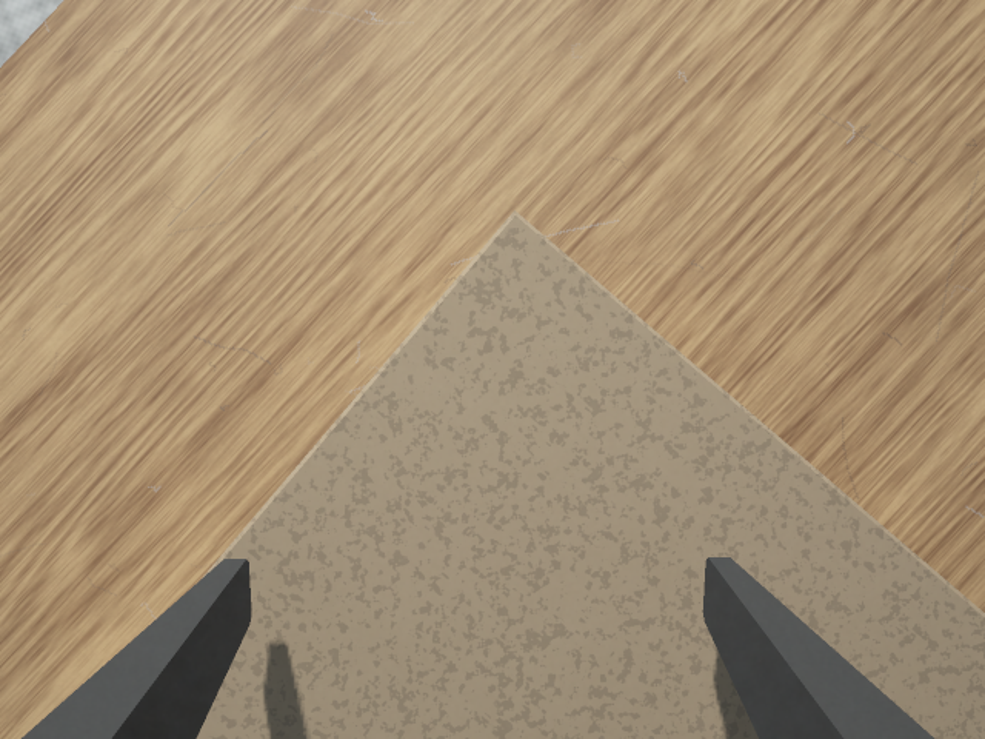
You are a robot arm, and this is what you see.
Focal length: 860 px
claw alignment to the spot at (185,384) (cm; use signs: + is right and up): (-7.3, 2.4)
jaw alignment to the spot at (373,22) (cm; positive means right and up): (-2.6, 11.2)
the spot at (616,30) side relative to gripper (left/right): right
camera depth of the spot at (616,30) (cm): 21.6
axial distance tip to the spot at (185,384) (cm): 6.5
